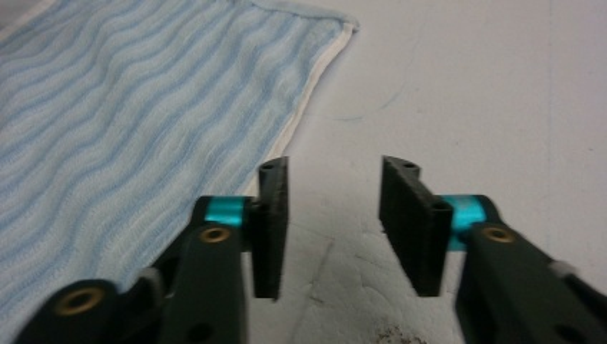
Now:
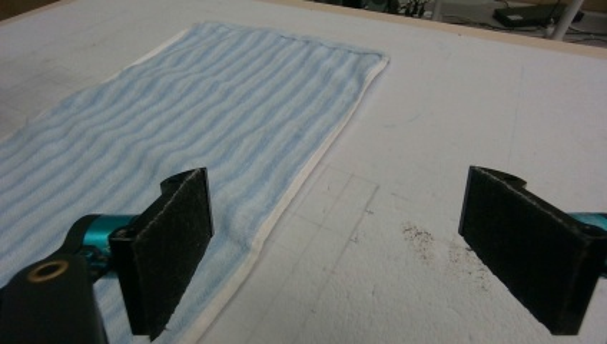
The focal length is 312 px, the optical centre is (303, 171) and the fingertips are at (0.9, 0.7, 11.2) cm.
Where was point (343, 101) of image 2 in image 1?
[272, 114]
